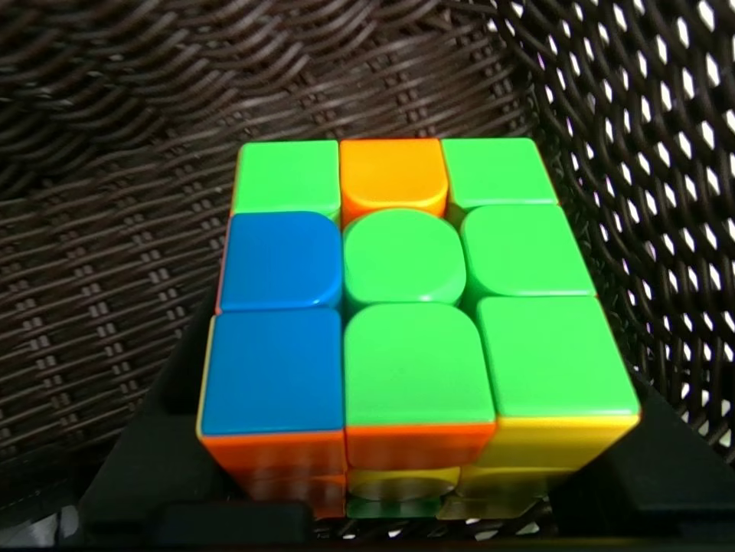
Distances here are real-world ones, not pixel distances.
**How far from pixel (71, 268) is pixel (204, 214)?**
45 millimetres

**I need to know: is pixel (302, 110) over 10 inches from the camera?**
no

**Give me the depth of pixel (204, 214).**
151 millimetres

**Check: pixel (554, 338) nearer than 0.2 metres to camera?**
yes

